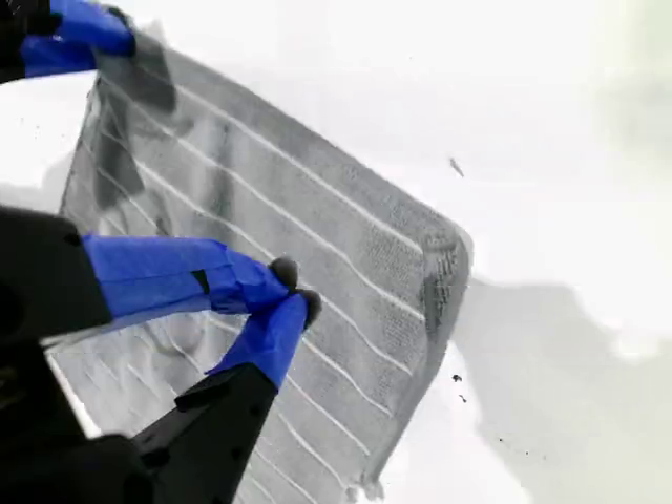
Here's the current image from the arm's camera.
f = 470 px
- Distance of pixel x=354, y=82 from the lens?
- Approximately 186mm.
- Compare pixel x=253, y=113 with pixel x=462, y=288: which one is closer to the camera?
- Pixel x=462, y=288.
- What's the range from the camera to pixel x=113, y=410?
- Approximately 376mm.
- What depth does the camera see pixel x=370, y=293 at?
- Approximately 217mm.
